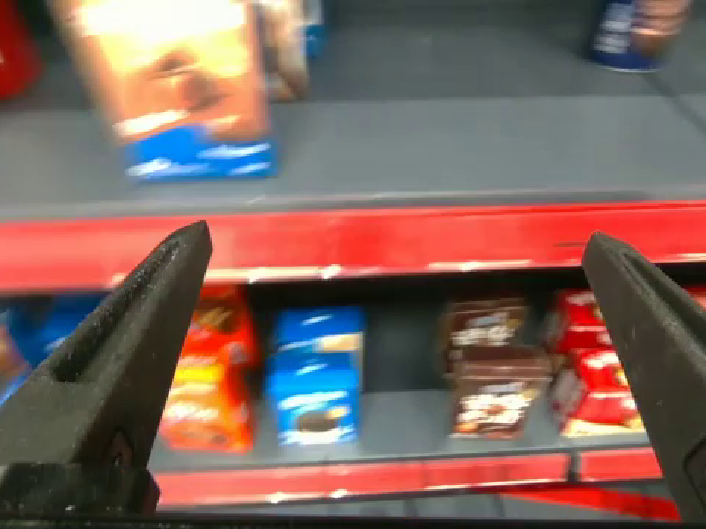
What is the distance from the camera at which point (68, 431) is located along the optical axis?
0.07 meters

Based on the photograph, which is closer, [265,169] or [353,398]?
[265,169]

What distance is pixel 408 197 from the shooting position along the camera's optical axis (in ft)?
0.91

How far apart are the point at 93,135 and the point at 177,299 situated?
288mm

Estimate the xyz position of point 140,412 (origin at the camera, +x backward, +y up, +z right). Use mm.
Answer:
(-85, -26, -37)

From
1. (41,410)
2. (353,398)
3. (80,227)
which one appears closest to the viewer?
(41,410)

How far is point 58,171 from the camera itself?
0.997 feet

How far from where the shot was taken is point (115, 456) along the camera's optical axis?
0.250ft

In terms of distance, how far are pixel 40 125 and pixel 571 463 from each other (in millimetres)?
636

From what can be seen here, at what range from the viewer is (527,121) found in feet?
1.12

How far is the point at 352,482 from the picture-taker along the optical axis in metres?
0.57

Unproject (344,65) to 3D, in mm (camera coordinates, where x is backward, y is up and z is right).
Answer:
(-411, 170, -6)

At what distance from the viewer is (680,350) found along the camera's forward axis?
84mm

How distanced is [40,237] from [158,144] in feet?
0.28

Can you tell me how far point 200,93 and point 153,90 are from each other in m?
0.03

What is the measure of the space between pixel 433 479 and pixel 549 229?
40.2 cm

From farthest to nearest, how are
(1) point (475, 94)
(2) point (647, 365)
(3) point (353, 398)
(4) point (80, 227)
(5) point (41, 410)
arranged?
(3) point (353, 398) → (1) point (475, 94) → (4) point (80, 227) → (2) point (647, 365) → (5) point (41, 410)

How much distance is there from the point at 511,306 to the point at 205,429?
0.37 meters

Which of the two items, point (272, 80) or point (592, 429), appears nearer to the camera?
point (272, 80)

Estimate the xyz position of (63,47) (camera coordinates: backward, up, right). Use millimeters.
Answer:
(-449, 201, -267)

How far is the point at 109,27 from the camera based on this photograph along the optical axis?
0.782 feet

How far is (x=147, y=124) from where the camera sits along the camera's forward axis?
27.0 cm

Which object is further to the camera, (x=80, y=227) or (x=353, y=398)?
(x=353, y=398)
